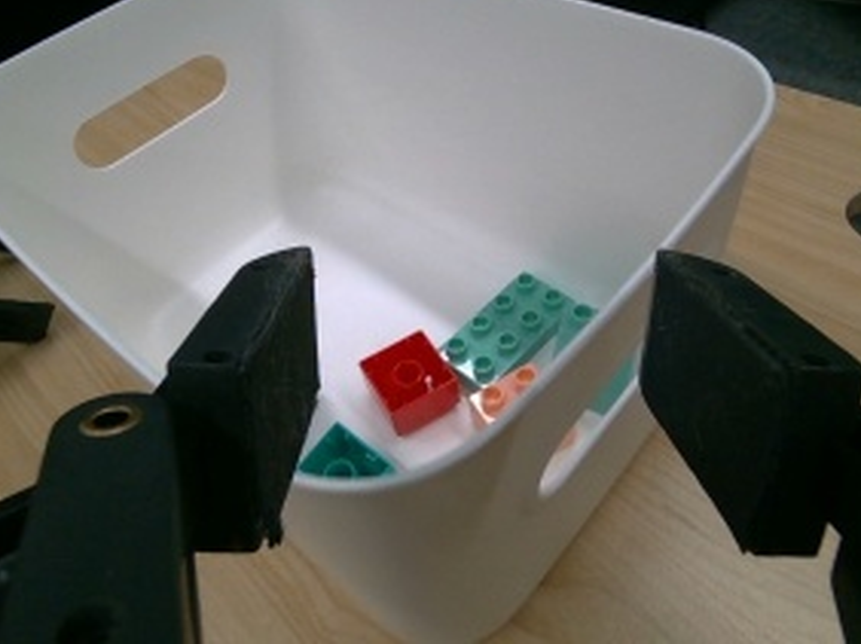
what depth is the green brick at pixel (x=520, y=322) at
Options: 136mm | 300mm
300mm
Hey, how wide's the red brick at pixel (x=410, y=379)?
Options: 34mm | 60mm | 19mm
34mm
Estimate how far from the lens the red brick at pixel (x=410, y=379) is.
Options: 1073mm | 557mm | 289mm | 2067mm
289mm
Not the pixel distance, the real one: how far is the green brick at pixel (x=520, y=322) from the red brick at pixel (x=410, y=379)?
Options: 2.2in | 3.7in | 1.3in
2.2in
